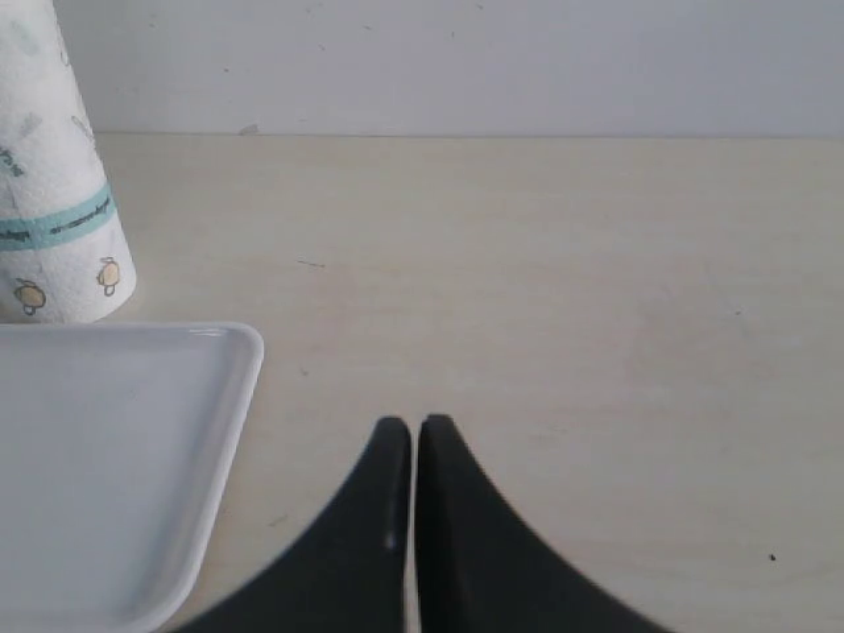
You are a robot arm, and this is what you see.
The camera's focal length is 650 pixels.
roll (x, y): (60, 198)
